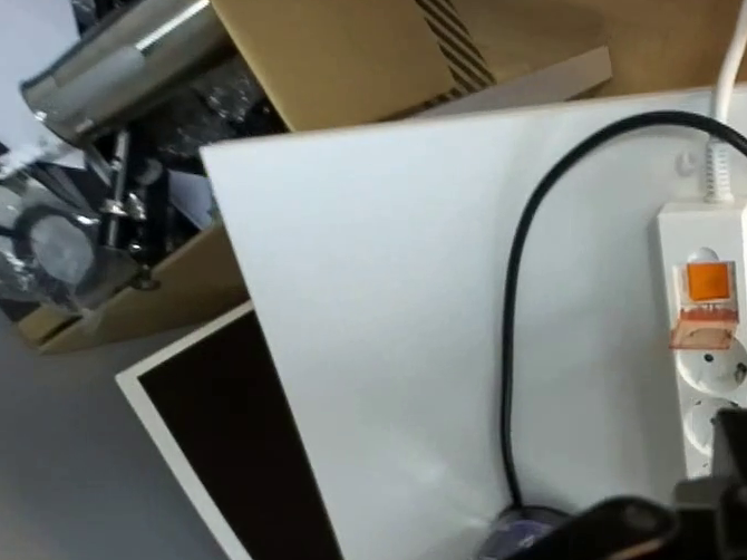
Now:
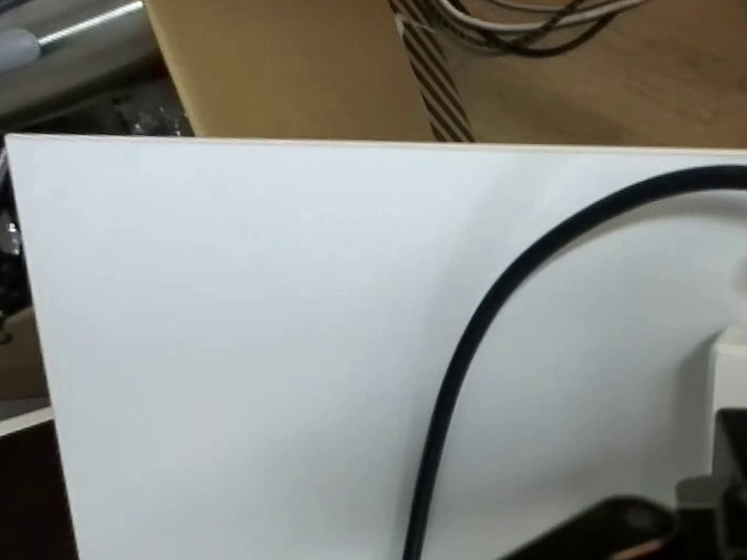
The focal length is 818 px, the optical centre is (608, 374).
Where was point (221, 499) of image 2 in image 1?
[380, 358]
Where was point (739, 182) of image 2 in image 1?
[660, 120]
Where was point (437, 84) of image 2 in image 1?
[437, 6]
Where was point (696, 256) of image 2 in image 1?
[644, 162]
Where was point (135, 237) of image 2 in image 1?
[296, 200]
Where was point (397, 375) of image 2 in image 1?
[479, 261]
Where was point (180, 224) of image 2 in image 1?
[325, 188]
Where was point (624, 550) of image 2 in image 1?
on the gripper
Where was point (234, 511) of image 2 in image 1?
[390, 365]
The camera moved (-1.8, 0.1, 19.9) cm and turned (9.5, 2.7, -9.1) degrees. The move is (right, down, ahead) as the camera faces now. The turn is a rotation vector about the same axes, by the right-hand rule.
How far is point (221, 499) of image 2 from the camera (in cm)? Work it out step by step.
Same point in image 1: (380, 358)
Lens distortion: small
Corrected for the turn = (380, 358) rotated by (-9.5, -2.7, 9.1) degrees = (331, 455)
Parallax in x = 331 - 221 = 110 px
Pixels from centre = 331 - 608 = -277 px
Depth = (focal length · move right - pixels from centre · move ahead) / parallax = (818 · (-1.8) - (-277) · 19.9) / 110 = (-1472.4 - (-5512.3)) / 110 = 4039.9 / 110 = 36.7 cm
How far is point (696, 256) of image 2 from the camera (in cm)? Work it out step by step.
Same point in image 1: (644, 162)
Lens distortion: small
Corrected for the turn = (644, 162) rotated by (-9.5, -2.7, 9.1) degrees = (627, 307)
Parallax in x = 627 - 696 = -69 px
Pixels from centre = 627 - 608 = 19 px
Depth = (focal length · move right - pixels from centre · move ahead) / parallax = (818 · (-1.8) - 19 · 19.9) / (-69) = (-1472.4 - 378.1) / (-69) = -1850.5 / (-69) = 26.8 cm
